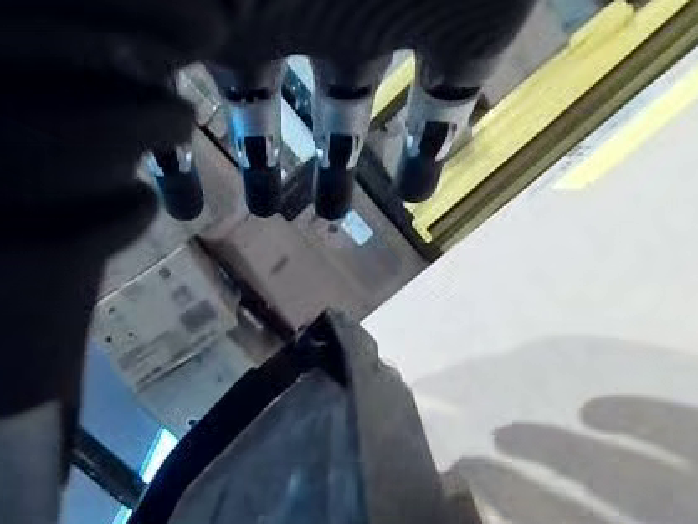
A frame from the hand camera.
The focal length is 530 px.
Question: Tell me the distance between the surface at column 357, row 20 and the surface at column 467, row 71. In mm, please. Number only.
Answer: 30

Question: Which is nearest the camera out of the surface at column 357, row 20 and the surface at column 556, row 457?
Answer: surface at column 357, row 20

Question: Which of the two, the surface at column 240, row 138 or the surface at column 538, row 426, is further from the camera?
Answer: surface at column 240, row 138

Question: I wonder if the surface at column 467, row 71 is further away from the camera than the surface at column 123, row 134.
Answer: yes

